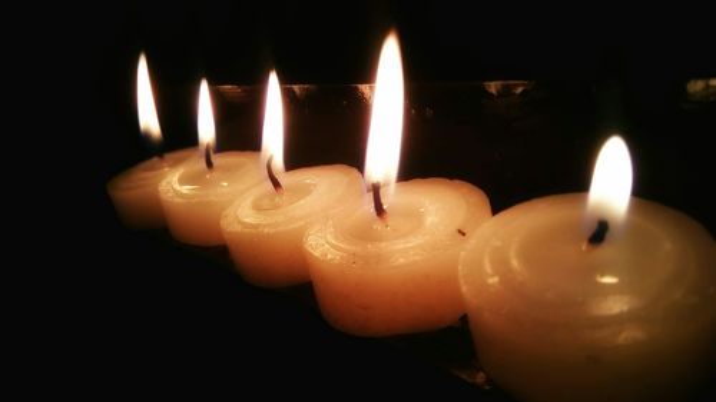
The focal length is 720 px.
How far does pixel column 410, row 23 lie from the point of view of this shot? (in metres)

I'd estimate 0.208 metres.

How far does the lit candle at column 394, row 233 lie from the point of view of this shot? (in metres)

I'd estimate 0.146 metres.

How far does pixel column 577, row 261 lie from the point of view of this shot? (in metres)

I'd estimate 0.122 metres.

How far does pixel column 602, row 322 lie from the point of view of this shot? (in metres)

I'd estimate 0.113 metres.

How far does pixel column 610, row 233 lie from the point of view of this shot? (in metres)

I'd estimate 0.124 metres.

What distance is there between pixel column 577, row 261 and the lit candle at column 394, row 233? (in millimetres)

About 39 millimetres apart.

